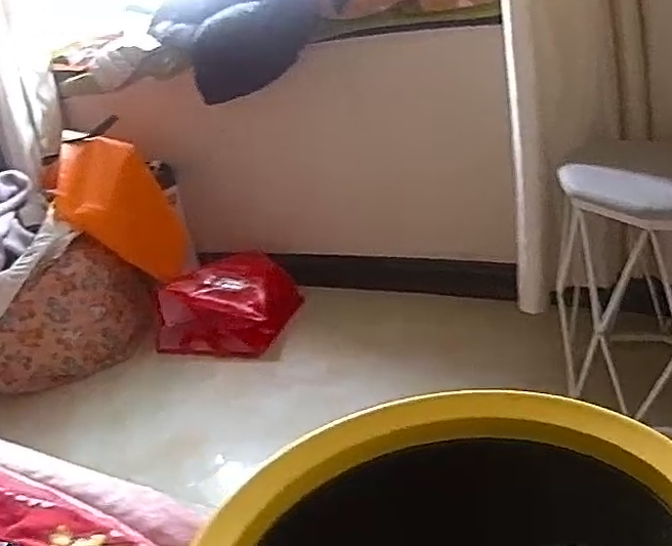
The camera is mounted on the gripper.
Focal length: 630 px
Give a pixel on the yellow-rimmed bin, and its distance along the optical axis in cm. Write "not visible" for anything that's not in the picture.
252,516, 29 centimeters

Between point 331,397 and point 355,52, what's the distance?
roughly 75 centimeters

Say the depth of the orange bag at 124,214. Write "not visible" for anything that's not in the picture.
148 centimeters.

